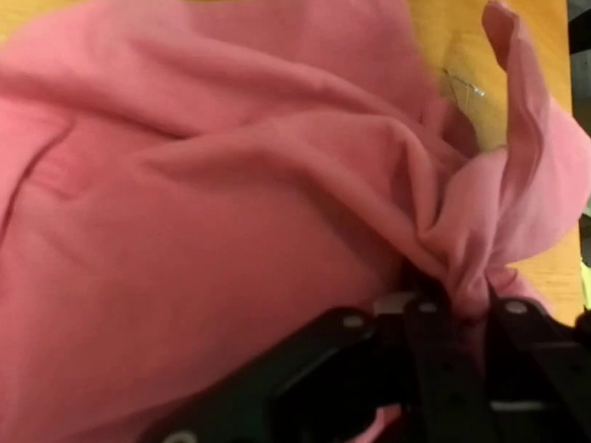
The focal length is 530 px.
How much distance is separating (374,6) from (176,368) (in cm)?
15.8

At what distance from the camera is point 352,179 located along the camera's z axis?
168 millimetres

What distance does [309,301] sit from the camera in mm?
176

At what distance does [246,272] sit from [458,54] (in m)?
0.171

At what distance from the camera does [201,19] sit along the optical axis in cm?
19.0

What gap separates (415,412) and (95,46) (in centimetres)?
14.5

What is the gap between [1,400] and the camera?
0.156m

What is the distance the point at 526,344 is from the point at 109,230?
0.123 meters

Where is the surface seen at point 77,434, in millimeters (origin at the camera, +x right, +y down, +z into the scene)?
(-62, 61, 160)

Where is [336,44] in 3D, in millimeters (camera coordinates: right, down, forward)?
(17, -70, 210)

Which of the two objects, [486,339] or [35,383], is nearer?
[486,339]

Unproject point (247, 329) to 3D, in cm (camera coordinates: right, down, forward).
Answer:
(-1.5, 3.5, 17.4)

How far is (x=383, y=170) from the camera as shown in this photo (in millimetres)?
170

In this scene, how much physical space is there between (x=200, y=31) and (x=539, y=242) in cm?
13.4

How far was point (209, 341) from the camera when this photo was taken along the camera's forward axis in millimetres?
172

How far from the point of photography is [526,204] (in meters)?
0.151

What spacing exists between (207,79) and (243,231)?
5.3 centimetres

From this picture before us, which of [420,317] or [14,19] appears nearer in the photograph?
[420,317]

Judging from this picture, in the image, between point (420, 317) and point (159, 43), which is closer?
point (420, 317)

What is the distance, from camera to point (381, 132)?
173 mm

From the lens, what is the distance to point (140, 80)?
0.570 feet
